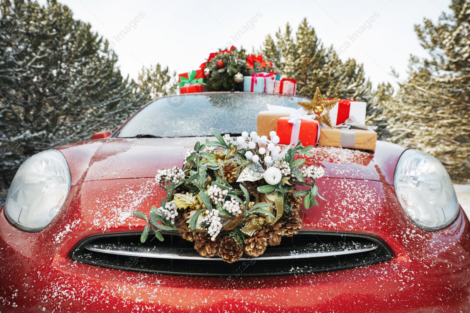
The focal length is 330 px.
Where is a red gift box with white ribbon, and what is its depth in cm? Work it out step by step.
Pixel: (298, 130)
Edges: (276, 129), (319, 131)
Size in pixels = sqrt((319 - 276)**2 + (131 - 129)**2) = 43 px
Actual size ~ 16.4 cm
Distance from the camera = focal length * actual size / size in pixels = 330 * 16.4 / 43 = 125.9 cm
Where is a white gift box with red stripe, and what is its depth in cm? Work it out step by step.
Pixel: (347, 111)
Edges: (329, 114), (365, 108)
Size in pixels = sqrt((365 - 329)**2 + (114 - 108)**2) = 36 px
Actual size ~ 16.0 cm
Distance from the camera = focal length * actual size / size in pixels = 330 * 16.0 / 36 = 146.7 cm
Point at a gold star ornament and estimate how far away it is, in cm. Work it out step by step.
Pixel: (319, 107)
Edges: (297, 102), (332, 126)
Size in pixels = sqrt((332 - 297)**2 + (126 - 102)**2) = 42 px
Actual size ~ 18.3 cm
Distance from the camera = focal length * actual size / size in pixels = 330 * 18.3 / 42 = 143.8 cm
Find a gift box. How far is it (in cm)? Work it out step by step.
Pixel: (348, 138)
Edges: (320, 136), (376, 140)
Size in pixels = sqrt((376 - 320)**2 + (140 - 136)**2) = 56 px
Actual size ~ 21.5 cm
Distance from the camera = focal length * actual size / size in pixels = 330 * 21.5 / 56 = 126.7 cm
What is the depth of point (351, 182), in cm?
98.8
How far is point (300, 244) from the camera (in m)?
0.938
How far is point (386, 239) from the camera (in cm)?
90.6
